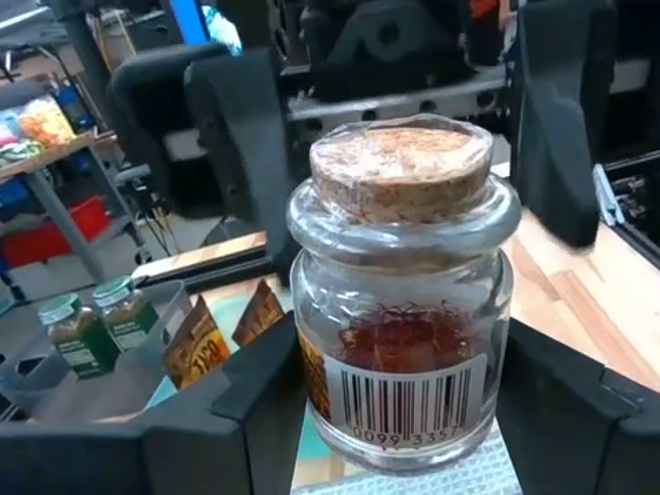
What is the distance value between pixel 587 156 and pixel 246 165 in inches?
3.36

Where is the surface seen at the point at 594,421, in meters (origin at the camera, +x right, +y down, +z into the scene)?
(0.039, 0.025, 0.062)

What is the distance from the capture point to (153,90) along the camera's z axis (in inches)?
5.89

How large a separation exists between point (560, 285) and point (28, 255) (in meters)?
3.395

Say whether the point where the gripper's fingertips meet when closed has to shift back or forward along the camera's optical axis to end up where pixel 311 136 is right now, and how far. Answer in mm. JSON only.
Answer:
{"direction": "forward", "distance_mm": 50}

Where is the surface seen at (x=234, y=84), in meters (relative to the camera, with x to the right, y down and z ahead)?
(-0.028, -0.049, 0.136)

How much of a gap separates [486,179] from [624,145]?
13.0 centimetres

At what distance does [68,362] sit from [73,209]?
9.264ft

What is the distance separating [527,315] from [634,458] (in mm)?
401

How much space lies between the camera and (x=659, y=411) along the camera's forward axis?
0.057m

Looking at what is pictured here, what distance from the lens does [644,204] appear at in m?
0.604

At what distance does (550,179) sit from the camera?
10.1 centimetres

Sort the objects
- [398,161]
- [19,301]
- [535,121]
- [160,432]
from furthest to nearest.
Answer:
1. [19,301]
2. [535,121]
3. [398,161]
4. [160,432]

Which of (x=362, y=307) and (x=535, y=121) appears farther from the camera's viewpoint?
(x=535, y=121)

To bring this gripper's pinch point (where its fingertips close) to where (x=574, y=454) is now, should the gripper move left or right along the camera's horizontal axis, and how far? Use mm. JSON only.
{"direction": "right", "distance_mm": 22}

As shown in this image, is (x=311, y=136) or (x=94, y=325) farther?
(x=94, y=325)

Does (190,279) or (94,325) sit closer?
(94,325)

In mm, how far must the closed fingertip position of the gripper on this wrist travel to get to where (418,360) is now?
39

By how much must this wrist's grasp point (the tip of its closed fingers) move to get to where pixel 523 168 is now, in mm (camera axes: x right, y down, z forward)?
(41, -44, 22)

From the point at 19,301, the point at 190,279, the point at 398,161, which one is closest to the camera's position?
the point at 398,161

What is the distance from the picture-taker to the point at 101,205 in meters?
3.267

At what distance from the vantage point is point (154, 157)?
0.160 m

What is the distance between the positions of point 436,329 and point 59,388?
1.751 feet

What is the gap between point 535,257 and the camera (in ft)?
1.649

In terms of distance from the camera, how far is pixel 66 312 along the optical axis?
53.0 cm

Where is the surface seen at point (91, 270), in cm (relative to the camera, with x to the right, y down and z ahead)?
(-153.7, 14.7, 296.6)

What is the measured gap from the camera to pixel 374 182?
2.45 inches
